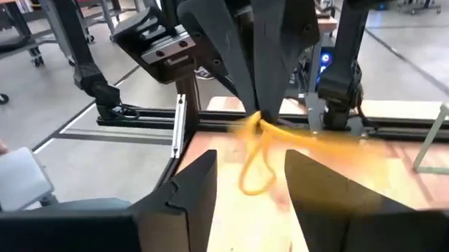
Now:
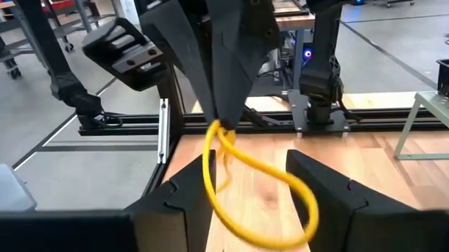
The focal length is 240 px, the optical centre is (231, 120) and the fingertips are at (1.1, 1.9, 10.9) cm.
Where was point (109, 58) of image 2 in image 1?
[138, 48]
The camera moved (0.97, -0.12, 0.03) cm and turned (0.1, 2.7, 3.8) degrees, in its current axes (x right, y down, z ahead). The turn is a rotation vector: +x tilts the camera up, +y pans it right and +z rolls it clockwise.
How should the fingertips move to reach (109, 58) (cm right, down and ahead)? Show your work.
In image 1: (138, 48)
Lens distortion: small, but the point shifts too little to triangulate reliably
Estimated depth ≈ 17.8 cm
Right of the camera = (x − centre x) × depth ÷ focal length = (109 − 231) × 17.8 ÷ 240 = -9.0 cm
Down from the camera = (y − centre y) × depth ÷ focal length = (58 − 120) × 17.8 ÷ 240 = -4.6 cm
From the fingertips = (right, down, depth) − fingertips = (-9.0, -4.6, 17.8) − (1.1, 1.9, 10.9) = (-10.1, -6.5, 6.9) cm
Between the fingers? no
